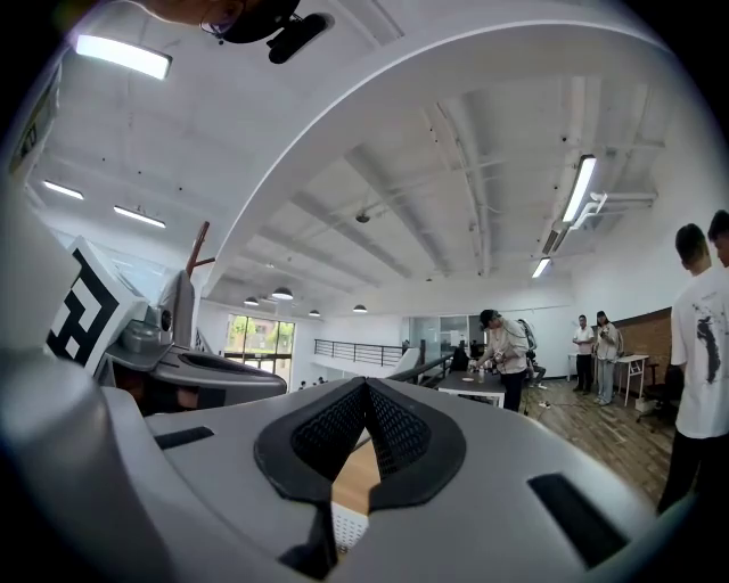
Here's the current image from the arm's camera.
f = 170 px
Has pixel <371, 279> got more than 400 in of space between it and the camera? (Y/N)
N.

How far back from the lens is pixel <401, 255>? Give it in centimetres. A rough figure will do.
Approximately 472 cm.

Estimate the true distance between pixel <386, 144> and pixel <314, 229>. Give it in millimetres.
My estimate is 2407 mm.

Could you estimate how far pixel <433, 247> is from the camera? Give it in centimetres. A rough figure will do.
Somewhere near 415 cm.

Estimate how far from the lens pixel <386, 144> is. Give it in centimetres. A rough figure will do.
174 cm, roughly.

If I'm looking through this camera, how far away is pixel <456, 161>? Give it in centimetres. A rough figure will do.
The depth is 179 cm.

